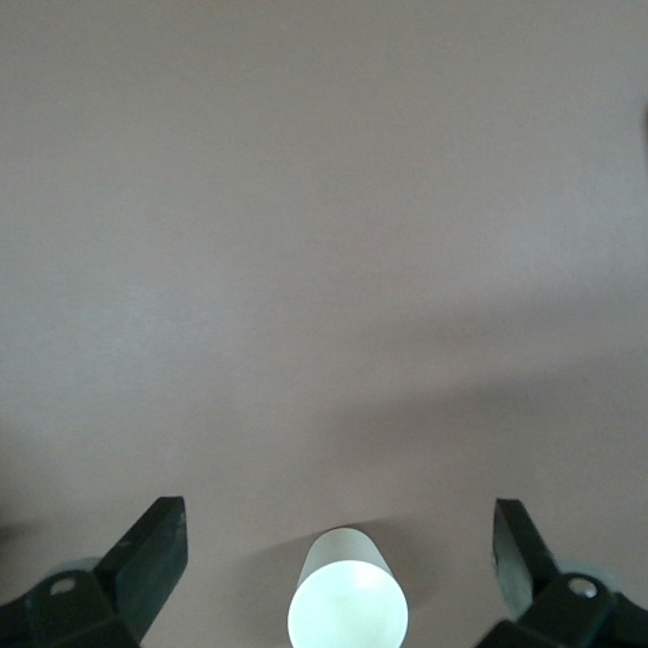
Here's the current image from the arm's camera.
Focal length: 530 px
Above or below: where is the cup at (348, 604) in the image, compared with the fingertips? below
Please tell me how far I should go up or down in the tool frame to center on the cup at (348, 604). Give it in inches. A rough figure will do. down: 5 inches
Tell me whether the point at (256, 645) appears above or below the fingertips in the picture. below
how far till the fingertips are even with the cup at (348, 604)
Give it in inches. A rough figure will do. approximately 6 inches
